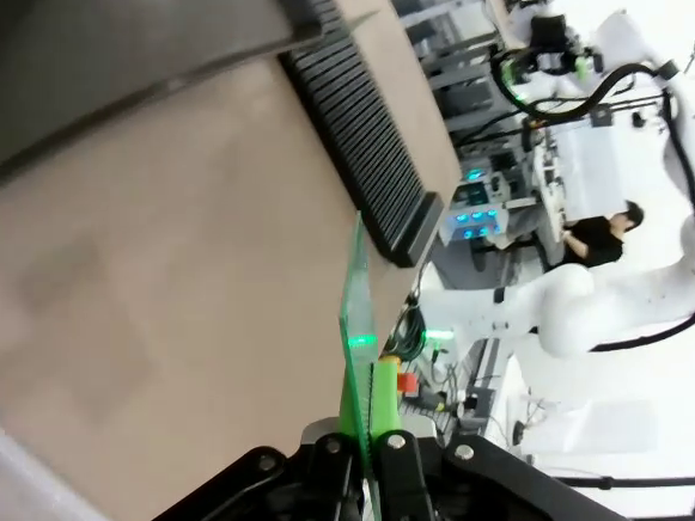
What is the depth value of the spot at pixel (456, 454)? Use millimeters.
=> About 97 mm.
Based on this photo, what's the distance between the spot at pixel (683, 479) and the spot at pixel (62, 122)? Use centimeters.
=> About 127.9 cm.
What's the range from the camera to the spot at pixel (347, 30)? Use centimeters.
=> About 59.9 cm.
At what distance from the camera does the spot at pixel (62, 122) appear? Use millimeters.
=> About 278 mm.
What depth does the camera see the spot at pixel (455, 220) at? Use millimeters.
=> About 2899 mm.
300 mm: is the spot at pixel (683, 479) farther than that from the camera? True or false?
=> True.
